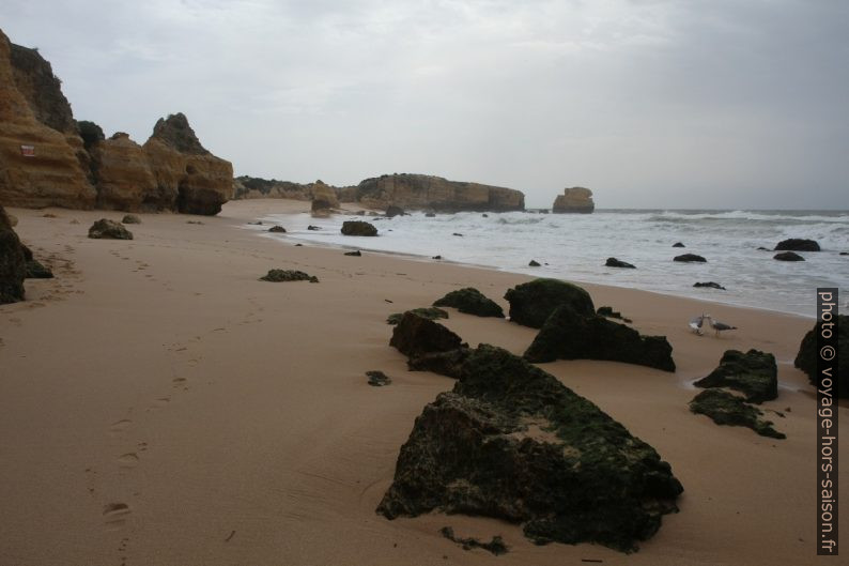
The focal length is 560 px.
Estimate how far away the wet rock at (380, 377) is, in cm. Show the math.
Edges: (366, 381), (392, 381)
True size ~ 17.3 cm
Apparent size = 392 - 366 = 26 px
Depth = focal length * true size / apparent size = 560 * 17.3 / 26 = 372.6 cm
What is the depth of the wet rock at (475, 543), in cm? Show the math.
Edges: (441, 535), (508, 548)
True size ~ 23.7 cm
Apparent size = sqrt((508 - 441)**2 + (548 - 535)**2) = 68 px
Depth = focal length * true size / apparent size = 560 * 23.7 / 68 = 195.2 cm
